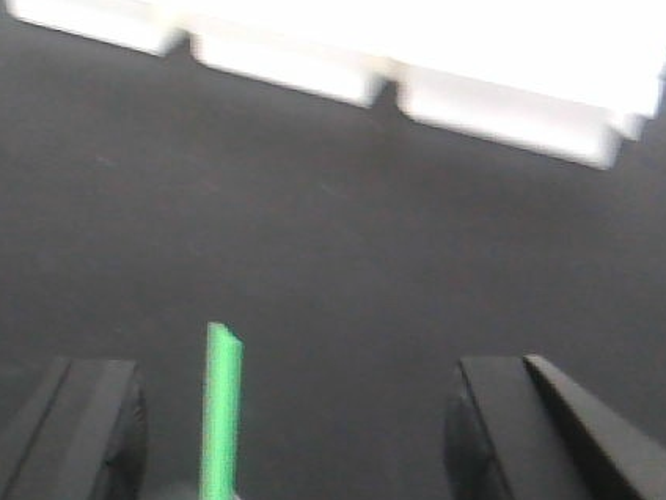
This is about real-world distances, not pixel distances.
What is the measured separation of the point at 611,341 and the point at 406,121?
0.21 m

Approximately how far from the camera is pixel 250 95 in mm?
534

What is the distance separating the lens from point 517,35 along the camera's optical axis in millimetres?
497

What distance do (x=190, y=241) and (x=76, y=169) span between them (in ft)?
0.32

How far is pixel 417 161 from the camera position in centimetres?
48.8

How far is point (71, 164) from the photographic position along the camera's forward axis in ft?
1.50

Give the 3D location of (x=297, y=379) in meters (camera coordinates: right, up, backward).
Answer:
(-0.016, -0.058, -0.351)

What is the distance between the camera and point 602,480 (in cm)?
9.2

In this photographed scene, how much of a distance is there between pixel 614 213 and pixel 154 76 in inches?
12.57

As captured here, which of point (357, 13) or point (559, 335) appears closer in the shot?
point (559, 335)

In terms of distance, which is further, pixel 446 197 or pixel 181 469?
pixel 446 197

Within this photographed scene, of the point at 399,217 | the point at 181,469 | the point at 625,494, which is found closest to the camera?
the point at 625,494

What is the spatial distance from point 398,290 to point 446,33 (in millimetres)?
185

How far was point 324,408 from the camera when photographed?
1.117 feet

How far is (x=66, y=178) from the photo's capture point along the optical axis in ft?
1.47

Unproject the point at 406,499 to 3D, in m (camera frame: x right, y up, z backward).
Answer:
(0.028, -0.097, -0.311)

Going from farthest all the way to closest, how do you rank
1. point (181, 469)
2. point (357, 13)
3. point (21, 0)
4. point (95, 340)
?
1. point (21, 0)
2. point (357, 13)
3. point (95, 340)
4. point (181, 469)

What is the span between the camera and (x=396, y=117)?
1.726ft

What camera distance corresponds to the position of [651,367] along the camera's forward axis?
37.6 cm

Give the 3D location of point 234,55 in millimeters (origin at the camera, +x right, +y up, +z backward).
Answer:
(-70, 138, -543)

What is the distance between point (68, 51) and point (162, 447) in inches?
14.07

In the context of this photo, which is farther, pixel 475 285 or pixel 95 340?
pixel 475 285

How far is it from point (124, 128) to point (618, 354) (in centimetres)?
31.7
